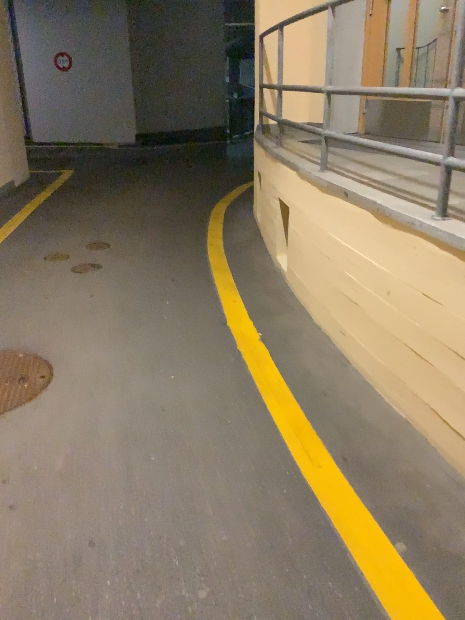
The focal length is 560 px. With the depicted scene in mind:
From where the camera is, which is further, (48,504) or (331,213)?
(331,213)

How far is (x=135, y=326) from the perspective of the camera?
11.7 feet

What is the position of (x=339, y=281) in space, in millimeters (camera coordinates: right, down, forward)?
(601, -159, 3137)

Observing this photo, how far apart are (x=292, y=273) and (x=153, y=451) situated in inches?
81.1

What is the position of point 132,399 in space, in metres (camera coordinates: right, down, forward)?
(-0.50, 0.45, 2.77)

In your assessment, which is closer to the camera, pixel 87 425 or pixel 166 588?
pixel 166 588

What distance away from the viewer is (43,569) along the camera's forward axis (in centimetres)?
181

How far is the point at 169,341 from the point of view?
335cm

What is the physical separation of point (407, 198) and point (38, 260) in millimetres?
3310

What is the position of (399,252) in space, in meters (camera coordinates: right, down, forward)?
(0.73, -0.25, 2.45)

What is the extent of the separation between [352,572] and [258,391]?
1.14 meters

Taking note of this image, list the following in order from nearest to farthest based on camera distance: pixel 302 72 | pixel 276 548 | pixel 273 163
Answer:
pixel 276 548 → pixel 302 72 → pixel 273 163

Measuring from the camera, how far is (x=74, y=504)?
2.09 m

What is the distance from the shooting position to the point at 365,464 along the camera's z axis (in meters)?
2.27

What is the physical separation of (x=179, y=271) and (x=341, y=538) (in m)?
2.93

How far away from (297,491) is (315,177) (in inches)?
77.4

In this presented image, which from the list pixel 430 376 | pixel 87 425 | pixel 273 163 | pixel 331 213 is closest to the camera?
pixel 430 376

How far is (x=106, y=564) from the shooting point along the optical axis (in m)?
1.83

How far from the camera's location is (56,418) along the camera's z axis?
2631mm

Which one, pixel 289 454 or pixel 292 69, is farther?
pixel 292 69

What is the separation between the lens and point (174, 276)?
4.41 meters

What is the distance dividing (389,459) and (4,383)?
1970 millimetres

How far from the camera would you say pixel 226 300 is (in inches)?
140
